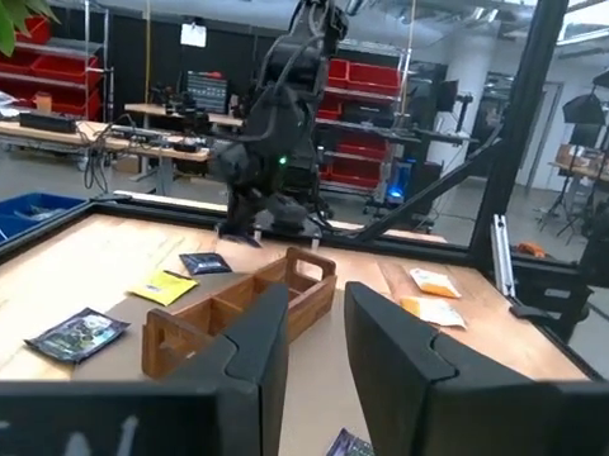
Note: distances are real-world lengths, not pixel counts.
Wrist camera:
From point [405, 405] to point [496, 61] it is sixteen feet.
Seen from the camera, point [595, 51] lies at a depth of fourteen feet.
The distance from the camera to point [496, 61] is fourteen feet.
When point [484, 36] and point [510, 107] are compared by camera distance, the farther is point [484, 36].
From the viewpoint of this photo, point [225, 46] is fourteen feet away.
